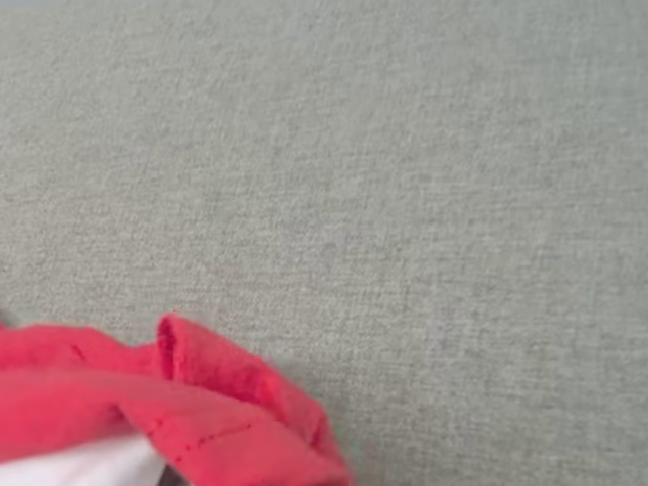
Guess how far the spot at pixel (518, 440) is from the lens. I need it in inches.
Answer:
About 5.3 inches.
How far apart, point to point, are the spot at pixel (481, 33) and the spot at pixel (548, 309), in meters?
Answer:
About 0.082 meters.
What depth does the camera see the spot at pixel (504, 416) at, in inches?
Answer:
About 5.4 inches.
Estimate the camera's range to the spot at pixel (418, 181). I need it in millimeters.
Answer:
About 175 millimeters.
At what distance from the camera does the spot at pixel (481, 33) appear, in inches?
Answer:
About 7.6 inches.
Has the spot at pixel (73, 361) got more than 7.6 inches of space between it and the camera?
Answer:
No.
